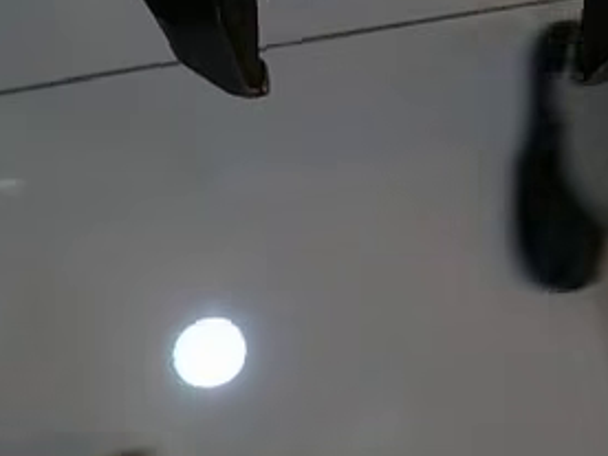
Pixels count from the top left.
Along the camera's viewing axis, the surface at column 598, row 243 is 584 millimetres out.
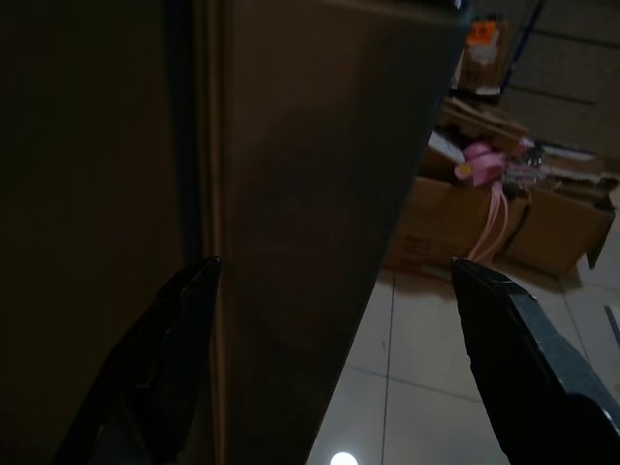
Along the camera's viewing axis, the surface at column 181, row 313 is 78 millimetres out.
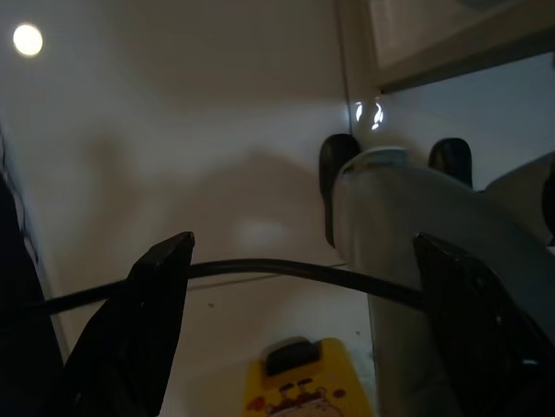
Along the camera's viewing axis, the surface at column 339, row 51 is 539 millimetres out.
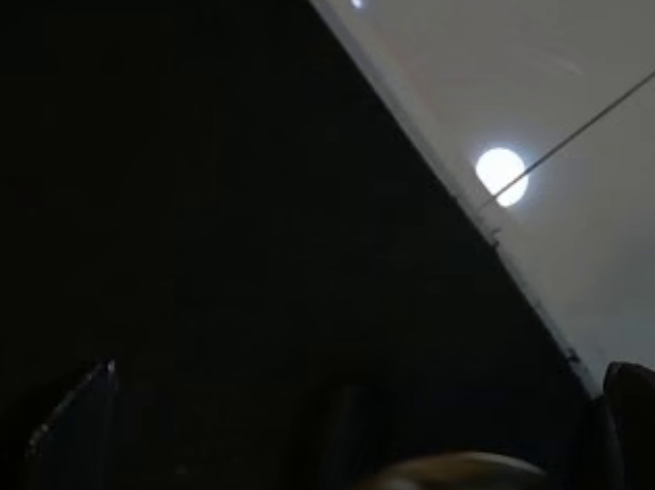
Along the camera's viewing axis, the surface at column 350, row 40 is 672 millimetres out.
